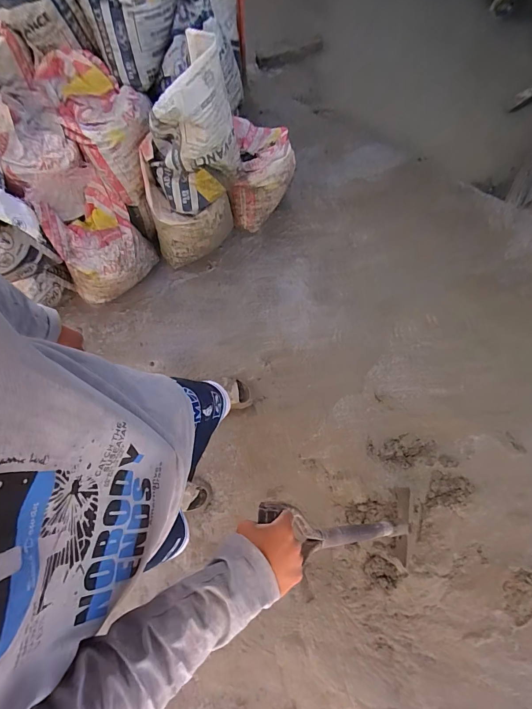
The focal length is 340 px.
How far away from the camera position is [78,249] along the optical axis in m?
1.344

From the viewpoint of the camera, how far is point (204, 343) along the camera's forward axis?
145.8 centimetres

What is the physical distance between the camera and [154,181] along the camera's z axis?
1375 millimetres

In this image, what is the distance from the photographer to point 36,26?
1187mm

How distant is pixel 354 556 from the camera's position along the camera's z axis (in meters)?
1.204

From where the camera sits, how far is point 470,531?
3.883ft

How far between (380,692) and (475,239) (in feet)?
6.102

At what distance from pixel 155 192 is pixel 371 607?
173.1cm

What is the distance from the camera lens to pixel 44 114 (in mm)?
1266

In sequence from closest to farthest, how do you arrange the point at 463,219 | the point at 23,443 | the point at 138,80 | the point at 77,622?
the point at 23,443, the point at 77,622, the point at 138,80, the point at 463,219

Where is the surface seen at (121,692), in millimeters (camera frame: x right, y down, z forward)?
(-141, 331, 283)

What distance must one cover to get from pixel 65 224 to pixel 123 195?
241 mm

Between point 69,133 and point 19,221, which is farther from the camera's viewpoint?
point 69,133

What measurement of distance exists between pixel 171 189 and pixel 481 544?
5.585ft

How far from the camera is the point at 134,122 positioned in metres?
1.245

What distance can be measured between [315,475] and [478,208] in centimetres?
143.4

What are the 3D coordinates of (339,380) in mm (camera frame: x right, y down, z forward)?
(302, 128, 1447)

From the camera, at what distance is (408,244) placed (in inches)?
66.83

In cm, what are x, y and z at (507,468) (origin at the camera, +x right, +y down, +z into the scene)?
(89.5, 43.7, 127.4)

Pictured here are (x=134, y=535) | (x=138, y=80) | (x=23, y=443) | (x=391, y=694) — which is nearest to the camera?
(x=23, y=443)

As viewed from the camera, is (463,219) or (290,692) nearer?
(290,692)

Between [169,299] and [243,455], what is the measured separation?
0.735m

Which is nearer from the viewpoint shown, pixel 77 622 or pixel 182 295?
pixel 77 622
